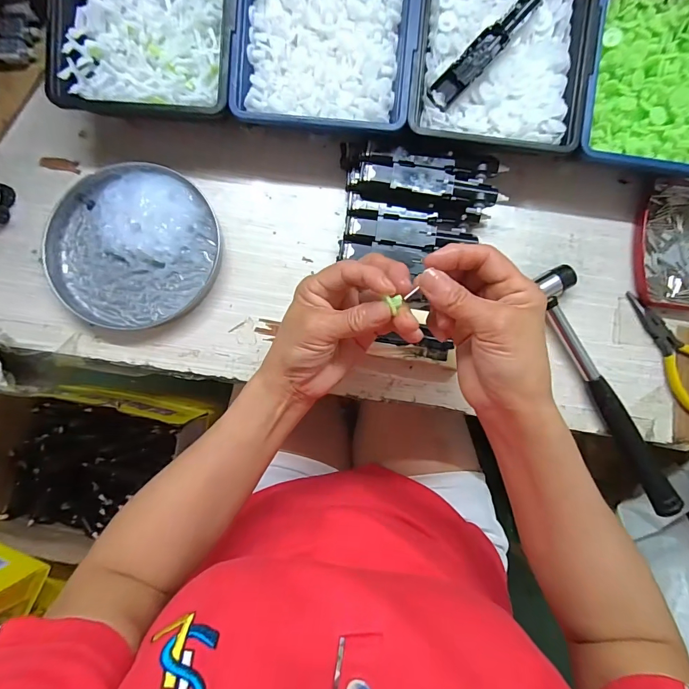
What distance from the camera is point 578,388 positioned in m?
0.346

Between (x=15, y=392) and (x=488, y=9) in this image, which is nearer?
(x=488, y=9)

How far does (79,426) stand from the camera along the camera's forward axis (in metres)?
0.711

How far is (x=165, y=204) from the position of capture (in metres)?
0.351

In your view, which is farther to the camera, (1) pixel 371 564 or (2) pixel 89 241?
(2) pixel 89 241

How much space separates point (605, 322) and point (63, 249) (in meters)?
0.499

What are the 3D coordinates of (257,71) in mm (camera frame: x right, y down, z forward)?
(-71, -229, 329)

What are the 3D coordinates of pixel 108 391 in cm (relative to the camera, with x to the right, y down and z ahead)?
(-41.5, 8.2, 73.0)

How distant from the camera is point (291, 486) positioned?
425 millimetres

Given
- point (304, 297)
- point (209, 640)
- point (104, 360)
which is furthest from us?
point (104, 360)

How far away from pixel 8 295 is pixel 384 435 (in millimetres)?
399

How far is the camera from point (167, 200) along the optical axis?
1.154 feet

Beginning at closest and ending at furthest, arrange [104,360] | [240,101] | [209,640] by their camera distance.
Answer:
[209,640] < [240,101] < [104,360]

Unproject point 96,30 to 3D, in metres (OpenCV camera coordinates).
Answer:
(-0.206, -0.263, 0.336)

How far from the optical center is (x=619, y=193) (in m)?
0.371

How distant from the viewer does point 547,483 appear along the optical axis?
24.6 centimetres

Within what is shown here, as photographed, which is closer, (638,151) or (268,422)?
(268,422)

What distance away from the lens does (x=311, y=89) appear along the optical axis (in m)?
0.331

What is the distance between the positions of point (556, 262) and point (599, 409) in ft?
0.459

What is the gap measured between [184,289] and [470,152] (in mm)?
279

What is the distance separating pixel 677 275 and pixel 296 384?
368mm

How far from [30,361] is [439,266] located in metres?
0.382

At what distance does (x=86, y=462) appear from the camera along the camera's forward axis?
0.722 m
